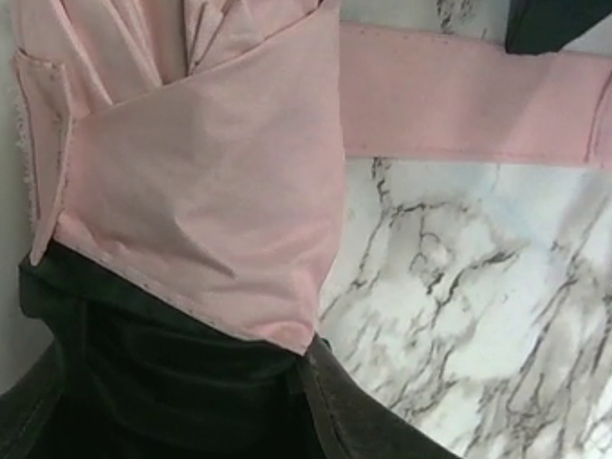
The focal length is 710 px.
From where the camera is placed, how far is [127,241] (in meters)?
0.10

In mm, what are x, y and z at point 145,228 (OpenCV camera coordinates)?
(-23, 0, 101)

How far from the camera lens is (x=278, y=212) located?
4.28 inches

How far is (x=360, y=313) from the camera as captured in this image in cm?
18.6

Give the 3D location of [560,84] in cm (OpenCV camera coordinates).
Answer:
(6.6, -3.8, 19.7)

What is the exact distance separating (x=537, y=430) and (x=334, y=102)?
6.23 inches

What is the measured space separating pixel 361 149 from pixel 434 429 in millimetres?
89

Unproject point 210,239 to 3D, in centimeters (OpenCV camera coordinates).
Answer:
(-1.4, 0.1, 10.2)

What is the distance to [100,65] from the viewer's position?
98mm

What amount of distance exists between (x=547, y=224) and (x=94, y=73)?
0.488 ft

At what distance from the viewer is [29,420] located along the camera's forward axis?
89 millimetres

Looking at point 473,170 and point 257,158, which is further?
point 473,170

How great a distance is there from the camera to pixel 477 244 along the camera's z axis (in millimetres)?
198

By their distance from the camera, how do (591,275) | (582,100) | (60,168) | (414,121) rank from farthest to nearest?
1. (591,275)
2. (582,100)
3. (414,121)
4. (60,168)

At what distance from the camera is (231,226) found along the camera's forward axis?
10.4 cm

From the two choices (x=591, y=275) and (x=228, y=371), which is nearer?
(x=228, y=371)

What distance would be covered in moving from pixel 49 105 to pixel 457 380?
0.15m

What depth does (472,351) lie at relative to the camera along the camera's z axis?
20.8cm

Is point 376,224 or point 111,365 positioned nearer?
point 111,365

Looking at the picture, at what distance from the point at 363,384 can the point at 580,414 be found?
0.288ft

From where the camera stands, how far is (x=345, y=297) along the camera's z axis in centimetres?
18.3

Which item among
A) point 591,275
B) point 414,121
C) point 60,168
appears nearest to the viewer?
point 60,168

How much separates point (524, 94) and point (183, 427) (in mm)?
131
